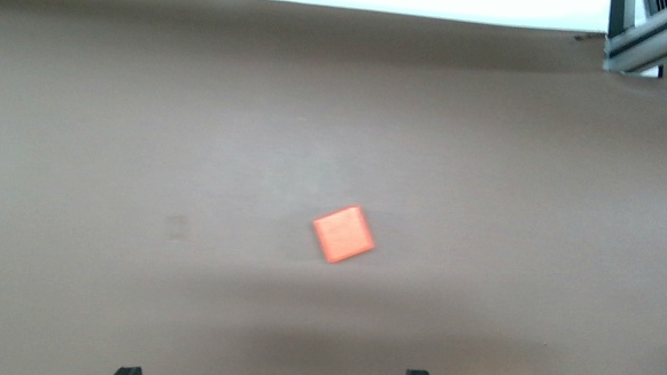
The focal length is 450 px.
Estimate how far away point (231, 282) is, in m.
0.52
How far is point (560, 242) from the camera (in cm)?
52.2
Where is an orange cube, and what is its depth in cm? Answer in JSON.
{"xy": [343, 235], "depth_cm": 48.0}
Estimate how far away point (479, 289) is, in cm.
52.2
